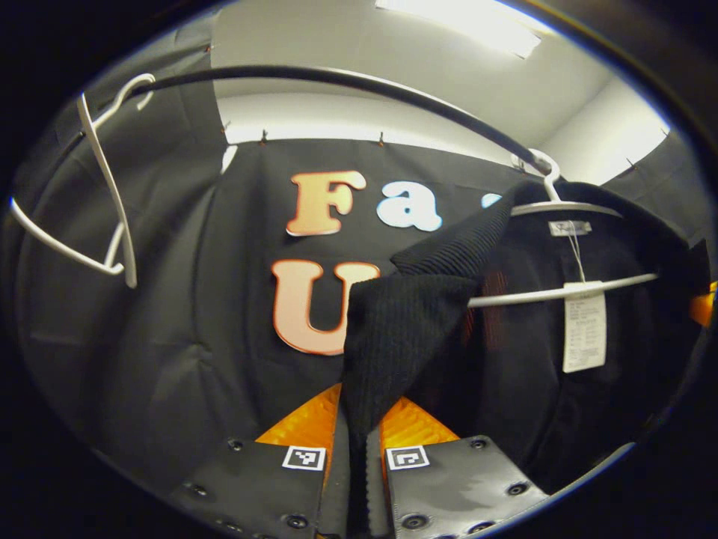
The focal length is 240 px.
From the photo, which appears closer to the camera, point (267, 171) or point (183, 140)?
point (183, 140)

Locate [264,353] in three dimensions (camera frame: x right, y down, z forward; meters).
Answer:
(-0.293, 0.296, 0.659)

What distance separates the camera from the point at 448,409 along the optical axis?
0.151 meters

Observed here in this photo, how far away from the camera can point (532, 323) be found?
0.149 m

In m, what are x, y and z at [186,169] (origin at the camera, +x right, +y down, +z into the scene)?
(-0.613, -0.408, 0.617)

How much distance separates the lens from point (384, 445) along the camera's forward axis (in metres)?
0.066

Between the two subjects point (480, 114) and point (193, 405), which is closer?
point (193, 405)

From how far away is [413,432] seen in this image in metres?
0.073

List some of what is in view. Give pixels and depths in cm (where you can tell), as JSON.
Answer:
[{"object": "black rail", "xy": [344, 79]}, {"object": "white tag", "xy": [583, 330]}, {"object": "empty white hanger", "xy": [112, 190]}, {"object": "black ribbed knit cardigan", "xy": [404, 330], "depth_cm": 10.8}]

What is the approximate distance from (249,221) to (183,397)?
726 millimetres

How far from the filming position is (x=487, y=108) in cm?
159.0

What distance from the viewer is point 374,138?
3.557ft

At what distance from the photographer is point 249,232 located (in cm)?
79.3

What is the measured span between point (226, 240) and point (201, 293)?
8.92 inches

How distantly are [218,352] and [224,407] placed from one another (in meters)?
0.213

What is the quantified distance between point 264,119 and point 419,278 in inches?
73.43

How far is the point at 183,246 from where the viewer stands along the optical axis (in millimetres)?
637
